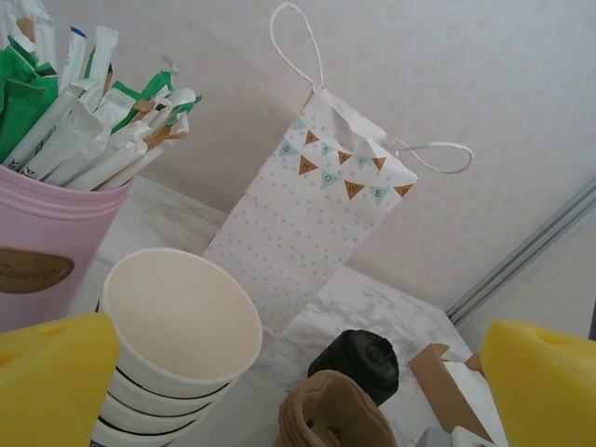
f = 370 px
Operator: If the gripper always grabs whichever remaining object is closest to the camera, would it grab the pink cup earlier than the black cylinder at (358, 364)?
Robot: yes
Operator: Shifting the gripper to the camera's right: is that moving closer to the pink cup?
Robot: no
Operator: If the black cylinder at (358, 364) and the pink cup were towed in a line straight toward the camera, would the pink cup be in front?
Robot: yes
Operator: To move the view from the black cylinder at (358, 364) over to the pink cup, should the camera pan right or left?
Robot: left
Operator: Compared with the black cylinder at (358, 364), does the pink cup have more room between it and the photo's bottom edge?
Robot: yes
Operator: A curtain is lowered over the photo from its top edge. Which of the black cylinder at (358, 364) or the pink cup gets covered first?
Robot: the pink cup
